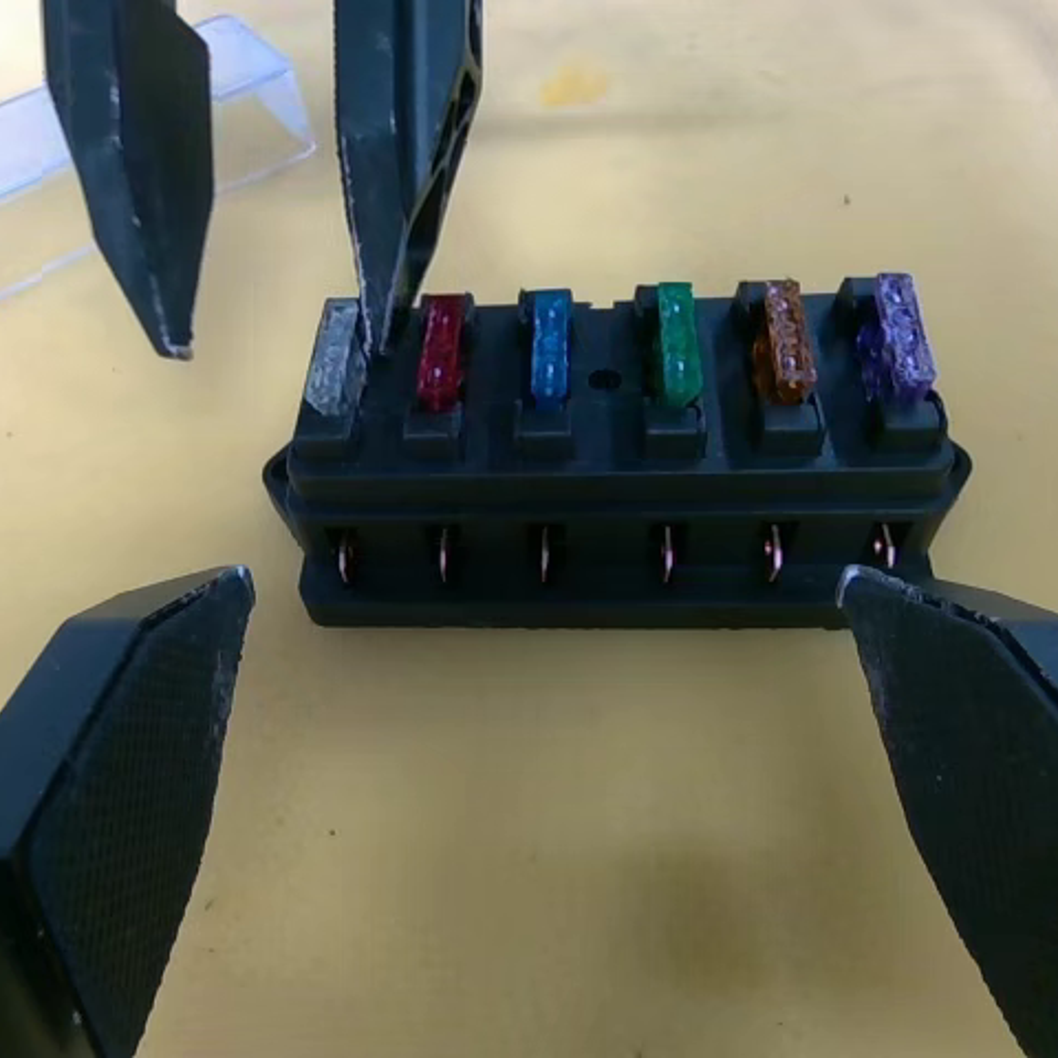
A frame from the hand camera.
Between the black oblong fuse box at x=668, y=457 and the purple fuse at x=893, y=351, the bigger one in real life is the black oblong fuse box.
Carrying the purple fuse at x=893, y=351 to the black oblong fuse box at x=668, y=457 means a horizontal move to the left in the frame.
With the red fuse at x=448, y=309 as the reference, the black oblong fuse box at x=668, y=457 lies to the right in the picture.
